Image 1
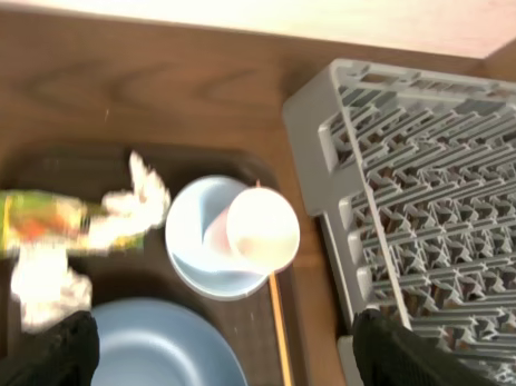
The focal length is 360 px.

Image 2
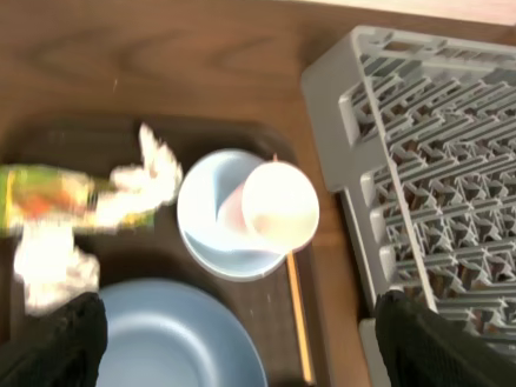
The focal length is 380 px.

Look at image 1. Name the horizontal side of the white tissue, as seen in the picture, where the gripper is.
Right.

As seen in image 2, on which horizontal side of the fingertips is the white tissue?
Left.

